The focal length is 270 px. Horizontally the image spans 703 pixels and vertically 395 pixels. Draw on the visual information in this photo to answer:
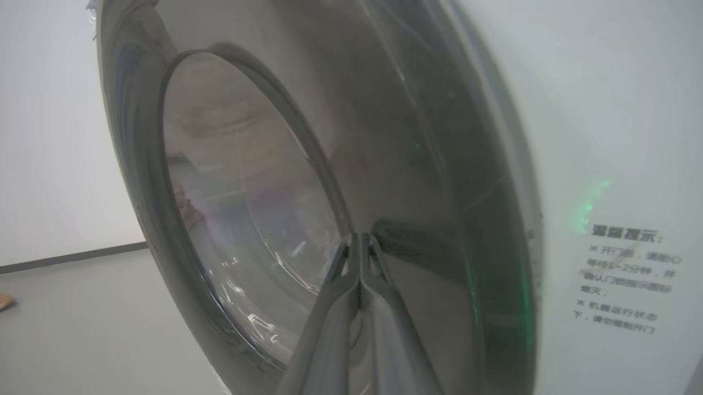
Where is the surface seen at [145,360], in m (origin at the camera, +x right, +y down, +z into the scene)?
(-0.589, 0.413, 0.755)

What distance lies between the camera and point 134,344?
2.655 feet

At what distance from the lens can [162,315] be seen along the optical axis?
3.040 feet

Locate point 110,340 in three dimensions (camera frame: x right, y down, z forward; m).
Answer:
(-0.760, 0.394, 0.828)

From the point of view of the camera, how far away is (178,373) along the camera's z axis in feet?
2.327

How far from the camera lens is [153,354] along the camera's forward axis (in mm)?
770

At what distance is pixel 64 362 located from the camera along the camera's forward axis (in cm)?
76.1

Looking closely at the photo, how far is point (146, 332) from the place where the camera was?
851 millimetres

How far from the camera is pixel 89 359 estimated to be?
0.771 meters

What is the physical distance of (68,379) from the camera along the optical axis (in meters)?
0.728

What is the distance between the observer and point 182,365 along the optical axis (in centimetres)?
73.2
